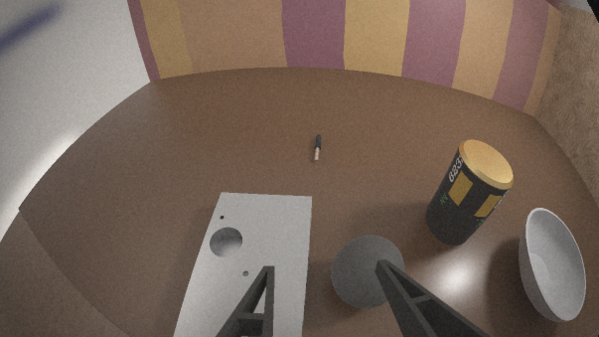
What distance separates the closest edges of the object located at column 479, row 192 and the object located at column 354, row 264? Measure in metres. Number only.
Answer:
0.080
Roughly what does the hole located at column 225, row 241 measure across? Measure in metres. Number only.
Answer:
0.035
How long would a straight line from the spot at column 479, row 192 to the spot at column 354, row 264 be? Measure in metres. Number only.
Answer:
0.139
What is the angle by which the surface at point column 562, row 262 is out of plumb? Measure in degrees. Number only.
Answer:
45
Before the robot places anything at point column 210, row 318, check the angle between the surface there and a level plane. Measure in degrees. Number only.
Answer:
0
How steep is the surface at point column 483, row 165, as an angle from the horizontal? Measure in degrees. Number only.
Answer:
0
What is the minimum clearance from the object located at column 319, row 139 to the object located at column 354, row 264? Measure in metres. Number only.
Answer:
0.155
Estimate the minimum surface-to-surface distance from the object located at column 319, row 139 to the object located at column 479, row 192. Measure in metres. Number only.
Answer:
0.171
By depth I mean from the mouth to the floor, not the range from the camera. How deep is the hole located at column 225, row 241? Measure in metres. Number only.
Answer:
0.020
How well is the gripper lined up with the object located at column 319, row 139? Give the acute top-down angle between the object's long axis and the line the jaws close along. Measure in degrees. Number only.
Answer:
79
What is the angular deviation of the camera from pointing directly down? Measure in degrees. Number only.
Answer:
48
